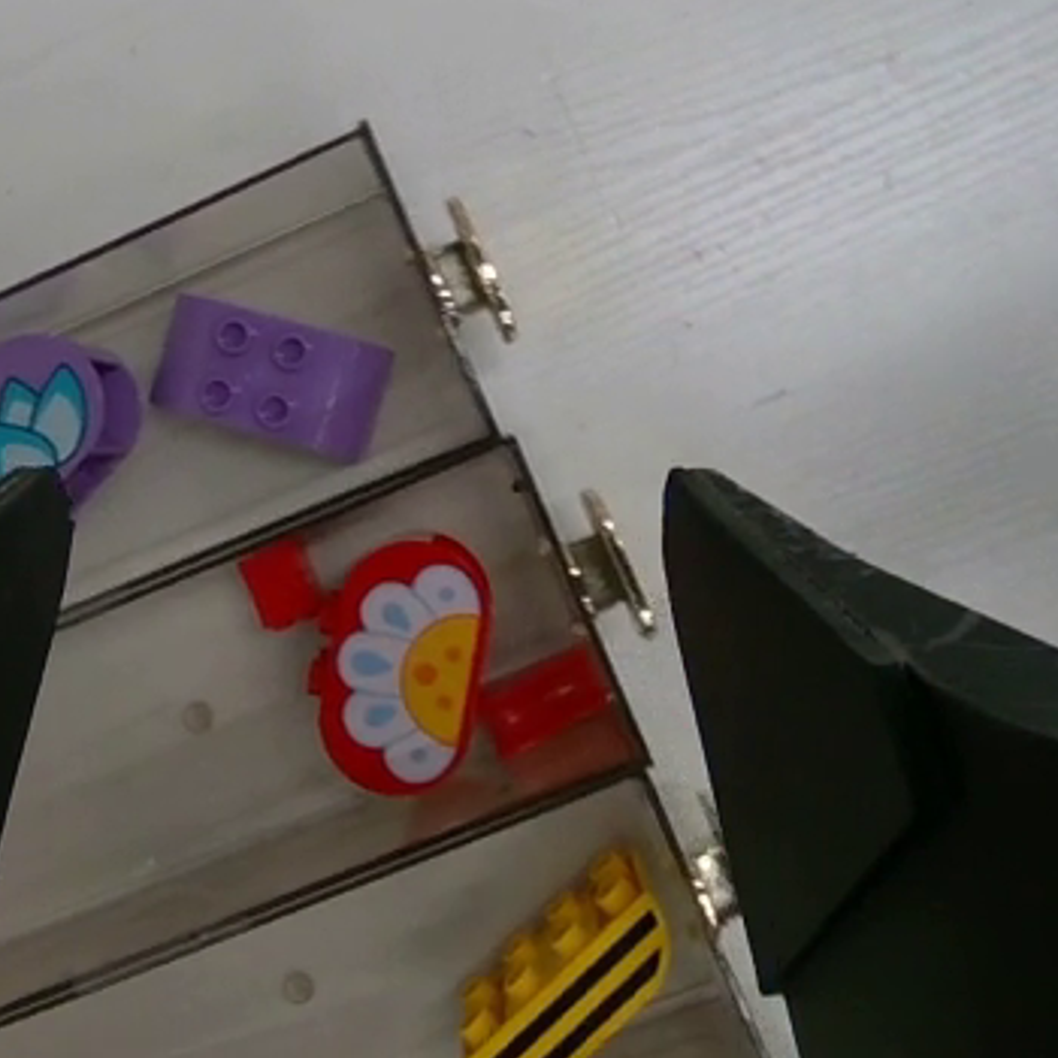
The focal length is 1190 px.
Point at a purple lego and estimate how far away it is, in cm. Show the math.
Position in the image: (261, 376)
Endpoints: (163, 344), (378, 408)
Apparent size = sqrt((378 - 163)**2 + (408 - 344)**2) = 224 px
Real size ~ 6.1 cm
Distance = focal length * real size / apparent size = 1190 * 6.1 / 224 = 32.4 cm
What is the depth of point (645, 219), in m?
0.33
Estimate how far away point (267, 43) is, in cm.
34.1
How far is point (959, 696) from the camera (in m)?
0.07
